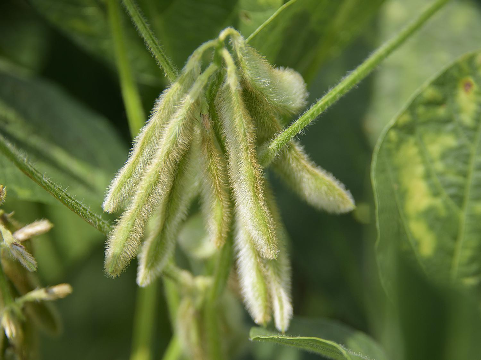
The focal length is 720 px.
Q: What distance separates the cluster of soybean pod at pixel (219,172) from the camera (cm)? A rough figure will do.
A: roughly 14 cm
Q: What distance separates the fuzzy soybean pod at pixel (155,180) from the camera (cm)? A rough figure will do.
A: roughly 13 cm
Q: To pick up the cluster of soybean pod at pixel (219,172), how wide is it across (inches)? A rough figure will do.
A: roughly 2 in
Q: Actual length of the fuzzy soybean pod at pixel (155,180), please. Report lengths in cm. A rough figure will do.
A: roughly 4 cm
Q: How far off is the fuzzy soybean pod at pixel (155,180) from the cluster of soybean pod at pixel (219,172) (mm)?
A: roughly 14 mm
